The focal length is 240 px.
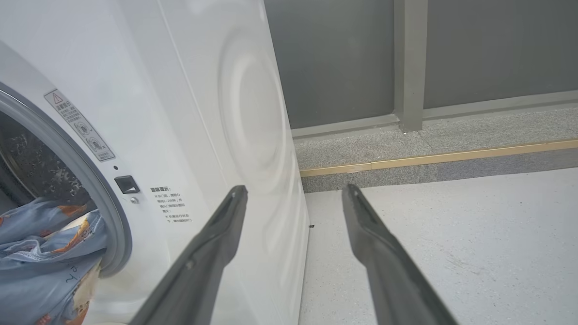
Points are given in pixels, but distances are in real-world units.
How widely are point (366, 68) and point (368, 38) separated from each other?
126 millimetres

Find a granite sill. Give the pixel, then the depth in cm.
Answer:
[364,146], 108.0 cm

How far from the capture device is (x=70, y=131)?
26.1 centimetres

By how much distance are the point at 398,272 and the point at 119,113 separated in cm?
24.9

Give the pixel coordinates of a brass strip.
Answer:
[470, 152]

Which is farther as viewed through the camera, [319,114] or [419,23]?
[319,114]

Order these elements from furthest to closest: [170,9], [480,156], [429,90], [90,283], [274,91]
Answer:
[429,90], [480,156], [274,91], [90,283], [170,9]

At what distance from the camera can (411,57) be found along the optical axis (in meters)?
0.979

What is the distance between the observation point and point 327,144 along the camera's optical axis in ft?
3.867

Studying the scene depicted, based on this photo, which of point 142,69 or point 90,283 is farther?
point 90,283

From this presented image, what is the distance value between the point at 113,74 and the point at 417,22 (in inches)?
42.66

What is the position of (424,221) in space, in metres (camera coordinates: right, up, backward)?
(0.458, -0.199, -0.776)

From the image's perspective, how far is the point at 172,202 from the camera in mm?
256

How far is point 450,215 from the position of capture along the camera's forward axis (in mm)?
776

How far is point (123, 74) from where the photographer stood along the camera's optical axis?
200mm

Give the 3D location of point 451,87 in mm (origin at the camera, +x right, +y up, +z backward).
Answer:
(779, 361, -1123)

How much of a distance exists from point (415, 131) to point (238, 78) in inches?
38.31

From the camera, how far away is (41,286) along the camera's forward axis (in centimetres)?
29.7

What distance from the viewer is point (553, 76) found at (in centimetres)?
103.1
